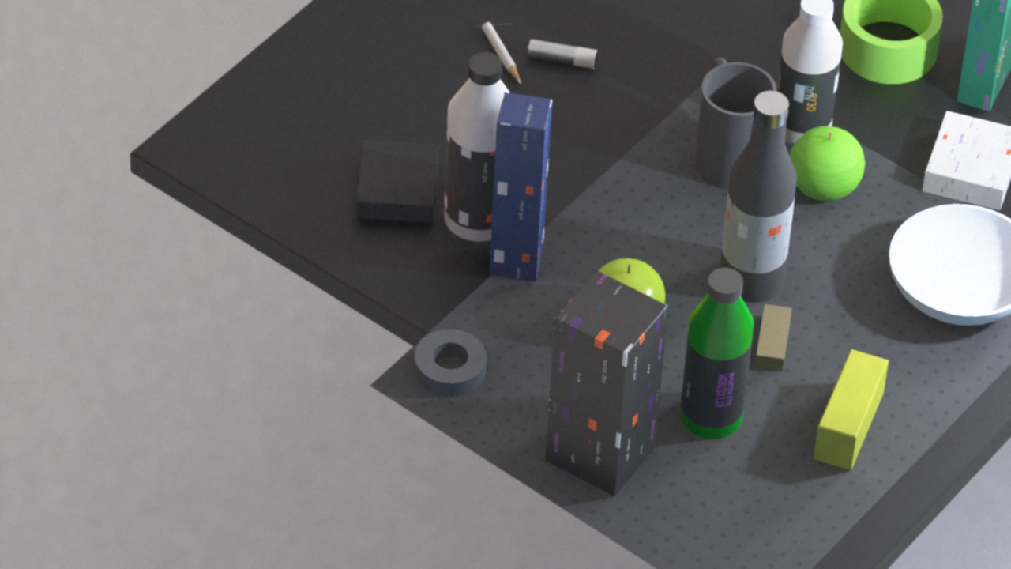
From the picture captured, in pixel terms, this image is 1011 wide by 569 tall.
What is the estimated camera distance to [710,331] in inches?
147.60

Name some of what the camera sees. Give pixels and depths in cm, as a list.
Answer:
- box (970, 161): 404.6 cm
- bottle (717, 359): 376.5 cm

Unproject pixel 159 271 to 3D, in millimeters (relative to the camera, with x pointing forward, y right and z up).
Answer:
(5031, -404, 15)

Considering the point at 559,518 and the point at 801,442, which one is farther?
the point at 559,518

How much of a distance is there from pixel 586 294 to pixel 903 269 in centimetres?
40.2

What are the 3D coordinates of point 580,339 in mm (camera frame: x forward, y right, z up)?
(3678, 64, -47)

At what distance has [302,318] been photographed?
499.0 cm

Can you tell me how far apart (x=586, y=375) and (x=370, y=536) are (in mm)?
1111

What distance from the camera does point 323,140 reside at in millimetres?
4077

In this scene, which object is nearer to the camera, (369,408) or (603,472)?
(603,472)

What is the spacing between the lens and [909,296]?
3918 mm

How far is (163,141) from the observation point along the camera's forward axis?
4068 mm

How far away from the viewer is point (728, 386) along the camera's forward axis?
379.5cm

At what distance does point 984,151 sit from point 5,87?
1.579 metres

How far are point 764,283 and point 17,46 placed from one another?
159.8 cm

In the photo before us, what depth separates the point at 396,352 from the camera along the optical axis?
496.0cm

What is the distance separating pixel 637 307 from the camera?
12.110 ft

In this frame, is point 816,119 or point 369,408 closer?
point 816,119
